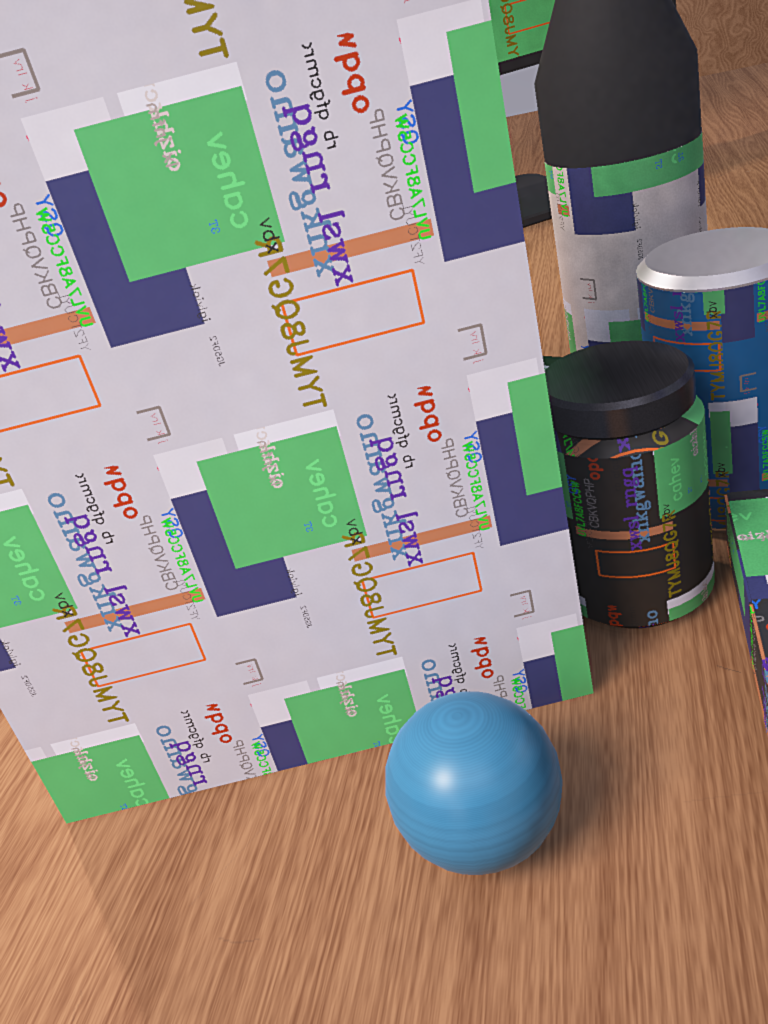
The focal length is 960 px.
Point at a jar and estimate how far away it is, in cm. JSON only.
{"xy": [634, 481], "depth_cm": 35.1}
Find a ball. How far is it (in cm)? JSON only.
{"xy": [473, 783], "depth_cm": 27.9}
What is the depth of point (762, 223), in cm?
78.0
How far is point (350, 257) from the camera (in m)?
0.275
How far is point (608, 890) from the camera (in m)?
0.294
